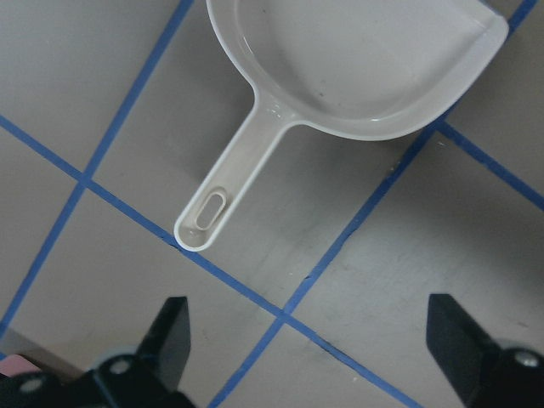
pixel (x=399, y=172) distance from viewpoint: 14 in
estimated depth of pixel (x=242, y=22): 13 in
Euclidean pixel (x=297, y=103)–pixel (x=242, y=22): 3 in
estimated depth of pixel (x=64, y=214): 16 in
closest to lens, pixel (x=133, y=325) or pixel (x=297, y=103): pixel (x=297, y=103)
